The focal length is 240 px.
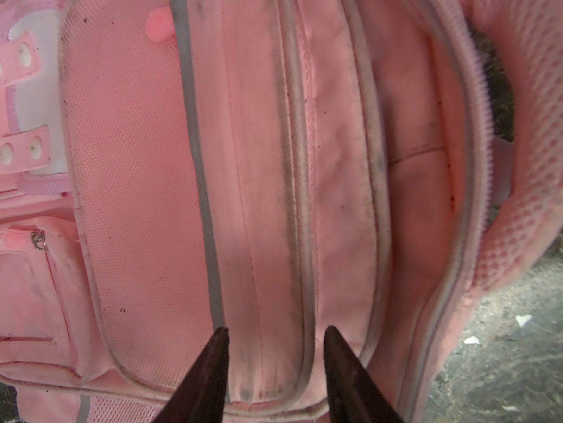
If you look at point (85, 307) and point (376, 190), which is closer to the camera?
point (376, 190)

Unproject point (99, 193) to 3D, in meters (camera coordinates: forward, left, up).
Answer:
(0.135, 0.107, 0.010)

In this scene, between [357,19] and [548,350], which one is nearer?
[357,19]

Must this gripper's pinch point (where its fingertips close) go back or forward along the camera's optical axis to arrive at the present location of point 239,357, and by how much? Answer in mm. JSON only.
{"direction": "forward", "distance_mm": 21}

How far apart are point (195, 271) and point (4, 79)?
191 mm

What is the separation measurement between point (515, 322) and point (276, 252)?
0.478ft

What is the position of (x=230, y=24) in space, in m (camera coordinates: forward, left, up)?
(0.095, 0.021, 0.072)

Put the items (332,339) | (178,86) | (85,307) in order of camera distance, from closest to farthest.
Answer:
(332,339)
(178,86)
(85,307)

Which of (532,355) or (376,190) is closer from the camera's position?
(376,190)

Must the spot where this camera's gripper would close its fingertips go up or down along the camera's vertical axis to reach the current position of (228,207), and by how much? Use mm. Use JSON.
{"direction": "up", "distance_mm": 50}

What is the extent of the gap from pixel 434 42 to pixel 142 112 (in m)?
0.135

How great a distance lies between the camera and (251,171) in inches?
4.05

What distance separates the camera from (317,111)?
0.333ft

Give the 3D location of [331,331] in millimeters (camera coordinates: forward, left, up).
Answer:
(90, -19, -41)

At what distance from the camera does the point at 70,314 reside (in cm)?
16.6

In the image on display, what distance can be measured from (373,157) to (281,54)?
0.175ft

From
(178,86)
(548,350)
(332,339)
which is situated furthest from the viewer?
(548,350)

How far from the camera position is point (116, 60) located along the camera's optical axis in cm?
12.3

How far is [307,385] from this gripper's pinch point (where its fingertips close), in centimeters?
4.1

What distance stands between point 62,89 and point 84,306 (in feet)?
0.439

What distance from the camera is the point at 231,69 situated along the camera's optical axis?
97 mm

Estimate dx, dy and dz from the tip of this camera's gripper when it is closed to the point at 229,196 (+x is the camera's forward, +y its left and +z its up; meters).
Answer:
(0.011, 0.020, 0.055)

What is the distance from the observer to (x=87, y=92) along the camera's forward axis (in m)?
0.129

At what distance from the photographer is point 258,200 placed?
10.5 centimetres

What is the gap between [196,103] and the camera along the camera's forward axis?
0.336ft

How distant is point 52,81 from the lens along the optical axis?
15.0cm

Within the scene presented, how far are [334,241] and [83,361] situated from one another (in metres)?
0.194
